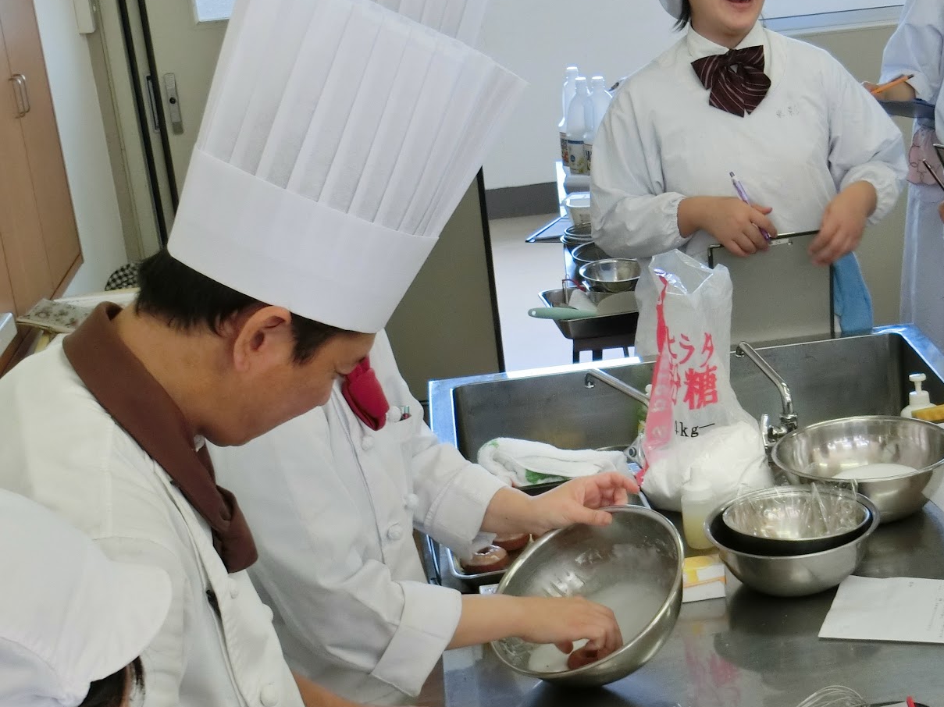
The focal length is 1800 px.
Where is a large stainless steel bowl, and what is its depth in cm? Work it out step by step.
Location: (606, 580)
Edges: (511, 668), (674, 528)
Apparent span = √((674 − 511)² + (668 − 528)²) = 215 px
Real span ≈ 27.6 cm
Depth = focal length × real span ÷ apparent span = 1800 × 27.6 ÷ 215 = 231.1 cm
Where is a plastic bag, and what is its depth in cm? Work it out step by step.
Location: (695, 391)
Edges: (682, 254), (705, 485)
Apparent span = √((705 − 682)² + (485 − 254)²) = 232 px
Real span ≈ 33.5 cm
Depth = focal length × real span ÷ apparent span = 1800 × 33.5 ÷ 232 = 259.9 cm
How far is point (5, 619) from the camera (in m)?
1.33
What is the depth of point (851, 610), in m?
2.28
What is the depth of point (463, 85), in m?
1.78
